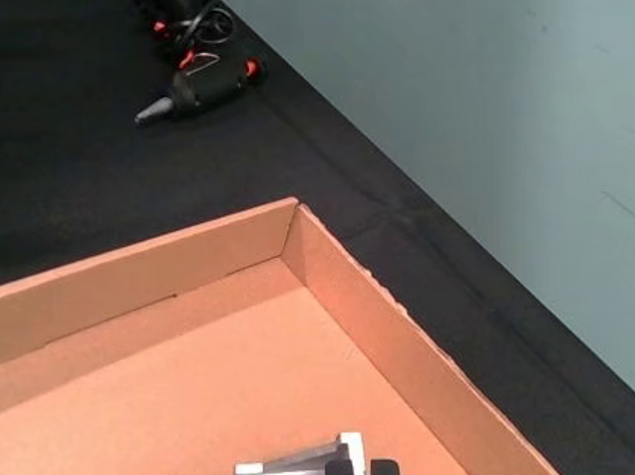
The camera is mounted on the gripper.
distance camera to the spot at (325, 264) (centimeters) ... 30.1
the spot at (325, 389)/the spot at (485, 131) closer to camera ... spot at (325, 389)
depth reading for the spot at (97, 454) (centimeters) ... 22.4
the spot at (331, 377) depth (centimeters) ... 28.2
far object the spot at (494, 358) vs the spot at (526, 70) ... spot at (526, 70)
